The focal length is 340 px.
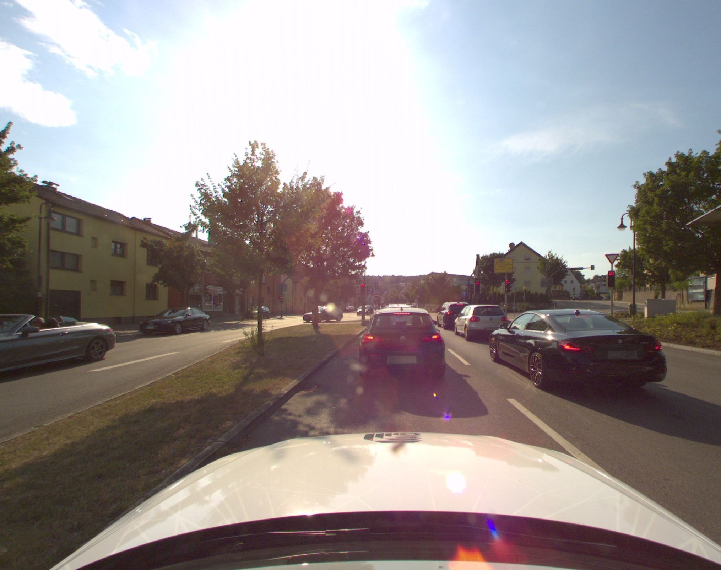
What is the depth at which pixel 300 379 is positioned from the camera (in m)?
6.50

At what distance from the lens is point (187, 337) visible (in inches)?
707

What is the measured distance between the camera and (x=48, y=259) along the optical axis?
2083 centimetres

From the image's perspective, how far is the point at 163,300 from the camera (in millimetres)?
30608

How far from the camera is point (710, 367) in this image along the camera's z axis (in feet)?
22.8

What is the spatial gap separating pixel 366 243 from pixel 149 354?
450 inches

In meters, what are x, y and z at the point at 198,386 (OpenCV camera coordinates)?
(-2.76, 1.73, 6.08)

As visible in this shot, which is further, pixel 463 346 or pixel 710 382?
pixel 463 346

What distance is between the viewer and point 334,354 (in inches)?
388

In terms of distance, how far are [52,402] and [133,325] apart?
22996 millimetres

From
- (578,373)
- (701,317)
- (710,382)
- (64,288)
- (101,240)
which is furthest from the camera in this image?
(101,240)

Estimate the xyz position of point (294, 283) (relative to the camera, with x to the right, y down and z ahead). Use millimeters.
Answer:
(-12034, -276, 65408)

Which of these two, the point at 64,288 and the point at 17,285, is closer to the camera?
the point at 17,285

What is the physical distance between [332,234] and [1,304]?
54.8 feet

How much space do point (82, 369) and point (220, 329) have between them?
50.2ft

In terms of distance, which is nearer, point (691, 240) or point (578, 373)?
point (578, 373)

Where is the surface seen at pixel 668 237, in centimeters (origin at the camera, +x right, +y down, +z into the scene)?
(1235, -187, 1293)

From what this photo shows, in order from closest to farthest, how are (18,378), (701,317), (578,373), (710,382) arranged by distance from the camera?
1. (578,373)
2. (710,382)
3. (18,378)
4. (701,317)

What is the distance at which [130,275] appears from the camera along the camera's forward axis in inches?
1063

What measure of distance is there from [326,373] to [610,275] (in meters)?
23.1

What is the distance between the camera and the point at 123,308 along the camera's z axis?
86.0 feet

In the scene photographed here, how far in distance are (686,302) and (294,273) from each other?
4926 cm

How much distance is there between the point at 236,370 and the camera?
7.45 m
